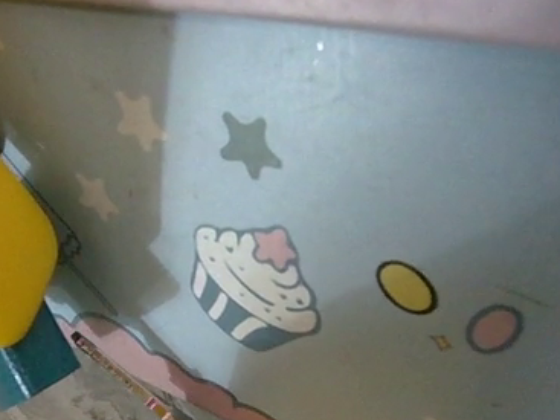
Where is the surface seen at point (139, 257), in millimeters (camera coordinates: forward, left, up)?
(75, 18, -6)

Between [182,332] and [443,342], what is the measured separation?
0.111 feet

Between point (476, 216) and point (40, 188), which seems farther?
point (40, 188)

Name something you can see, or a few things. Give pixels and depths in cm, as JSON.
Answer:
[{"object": "padlock", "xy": [28, 364], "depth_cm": 7.3}, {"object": "key", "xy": [182, 419], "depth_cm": 8.8}]

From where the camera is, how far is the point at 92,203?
7.3 cm

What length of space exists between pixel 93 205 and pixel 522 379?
0.053 m

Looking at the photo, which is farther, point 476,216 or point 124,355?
point 124,355

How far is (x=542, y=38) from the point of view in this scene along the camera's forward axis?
1.81 inches

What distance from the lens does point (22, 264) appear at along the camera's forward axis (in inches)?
2.68

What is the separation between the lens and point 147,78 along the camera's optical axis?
0.060 metres

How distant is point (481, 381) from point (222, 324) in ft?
0.100

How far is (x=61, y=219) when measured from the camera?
77 millimetres

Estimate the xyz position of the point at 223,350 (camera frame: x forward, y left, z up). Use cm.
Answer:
(7.7, 0.7, -1.8)

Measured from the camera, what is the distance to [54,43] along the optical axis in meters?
0.062

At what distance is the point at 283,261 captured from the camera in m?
0.065

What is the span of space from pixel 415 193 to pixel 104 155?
3.5 cm

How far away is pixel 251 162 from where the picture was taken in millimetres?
61
